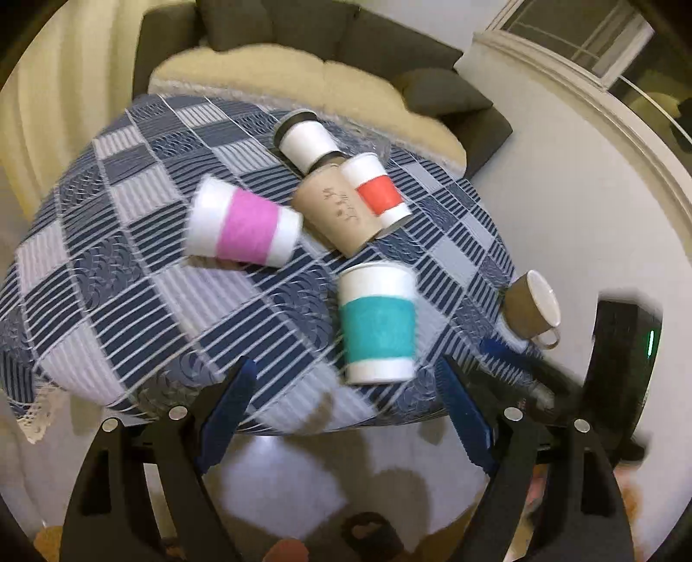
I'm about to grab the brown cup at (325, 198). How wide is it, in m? 0.056 meters
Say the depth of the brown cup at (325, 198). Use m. 0.253 meters
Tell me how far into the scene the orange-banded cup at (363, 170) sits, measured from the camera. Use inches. 11.4 inches
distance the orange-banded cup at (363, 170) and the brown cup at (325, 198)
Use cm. 7.4 centimeters
